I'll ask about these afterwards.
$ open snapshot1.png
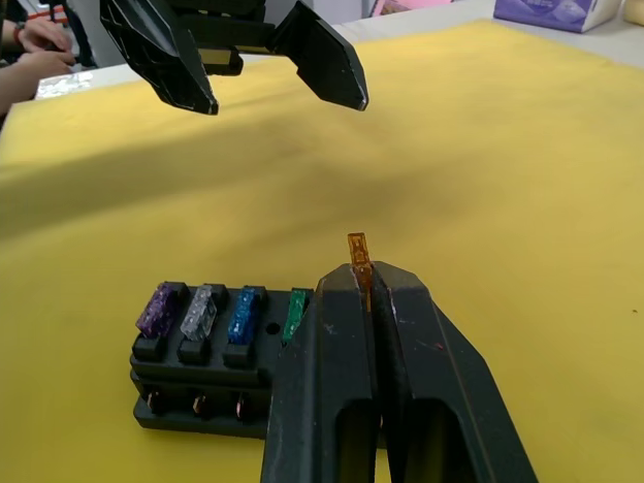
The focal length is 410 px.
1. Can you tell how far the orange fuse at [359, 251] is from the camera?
Roughly 12.0 cm.
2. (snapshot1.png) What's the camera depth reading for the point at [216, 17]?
Roughly 18.4 cm.
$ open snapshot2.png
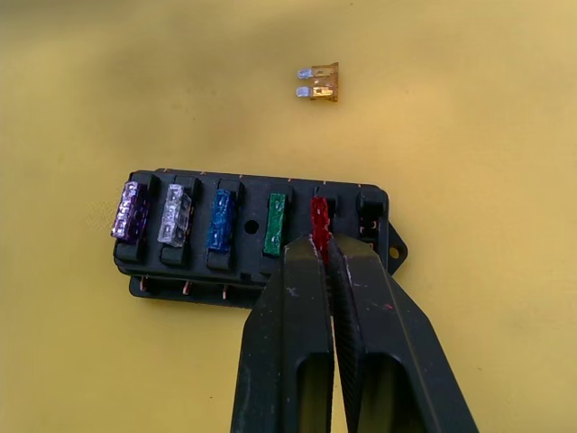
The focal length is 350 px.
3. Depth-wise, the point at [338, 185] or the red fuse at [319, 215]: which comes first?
The red fuse at [319, 215].
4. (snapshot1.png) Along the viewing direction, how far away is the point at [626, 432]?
Roughly 12.8 cm.
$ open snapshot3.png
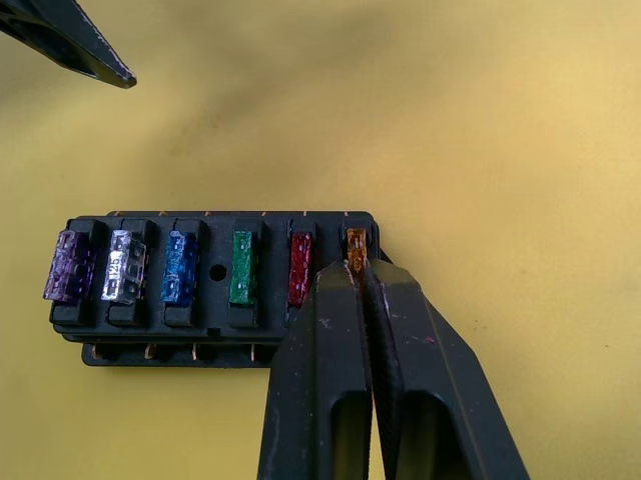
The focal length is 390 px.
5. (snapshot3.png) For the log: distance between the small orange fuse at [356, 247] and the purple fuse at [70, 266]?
Roughly 8.6 cm.
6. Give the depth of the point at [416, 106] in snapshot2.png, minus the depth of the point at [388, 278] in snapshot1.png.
7.6 cm.
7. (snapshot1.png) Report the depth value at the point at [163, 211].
Roughly 23.7 cm.
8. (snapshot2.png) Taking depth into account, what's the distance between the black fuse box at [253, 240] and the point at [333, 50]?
Roughly 10.4 cm.
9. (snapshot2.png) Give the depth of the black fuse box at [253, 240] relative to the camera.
Roughly 12.8 cm.
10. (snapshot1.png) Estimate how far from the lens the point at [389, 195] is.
Roughly 23.1 cm.
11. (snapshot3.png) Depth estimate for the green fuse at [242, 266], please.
Roughly 11.8 cm.
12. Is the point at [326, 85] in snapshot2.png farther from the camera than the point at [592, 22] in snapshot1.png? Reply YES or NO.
NO.
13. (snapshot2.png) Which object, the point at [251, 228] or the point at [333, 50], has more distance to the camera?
The point at [333, 50].
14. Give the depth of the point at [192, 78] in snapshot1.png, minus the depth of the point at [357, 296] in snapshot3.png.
6.2 cm.
